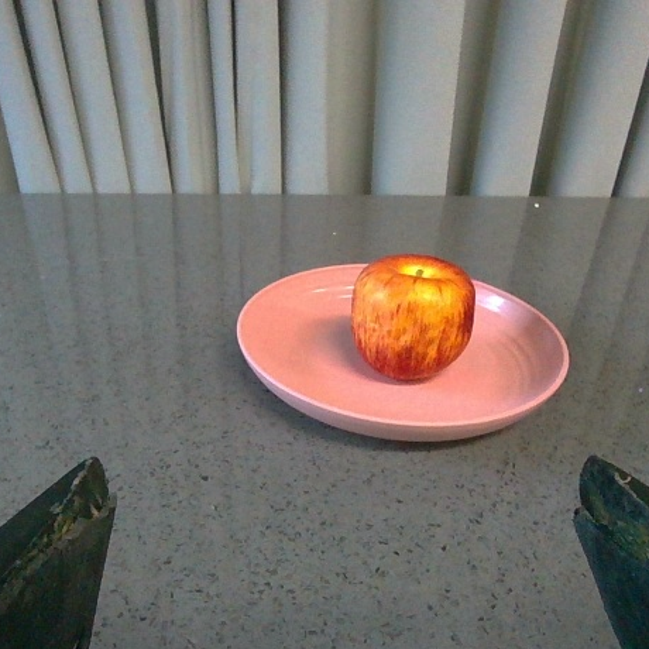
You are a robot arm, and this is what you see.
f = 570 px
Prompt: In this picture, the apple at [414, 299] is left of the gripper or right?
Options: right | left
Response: right

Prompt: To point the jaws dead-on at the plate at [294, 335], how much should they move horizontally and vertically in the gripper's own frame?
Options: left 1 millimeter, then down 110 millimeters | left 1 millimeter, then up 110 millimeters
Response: left 1 millimeter, then down 110 millimeters

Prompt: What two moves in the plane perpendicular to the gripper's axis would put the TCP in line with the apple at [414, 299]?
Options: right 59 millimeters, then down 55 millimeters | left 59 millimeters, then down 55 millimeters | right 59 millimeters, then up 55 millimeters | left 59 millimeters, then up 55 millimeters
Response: right 59 millimeters, then down 55 millimeters

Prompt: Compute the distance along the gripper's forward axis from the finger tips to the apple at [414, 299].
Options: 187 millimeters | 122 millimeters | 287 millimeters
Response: 187 millimeters

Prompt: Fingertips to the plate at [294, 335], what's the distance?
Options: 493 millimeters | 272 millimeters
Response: 272 millimeters

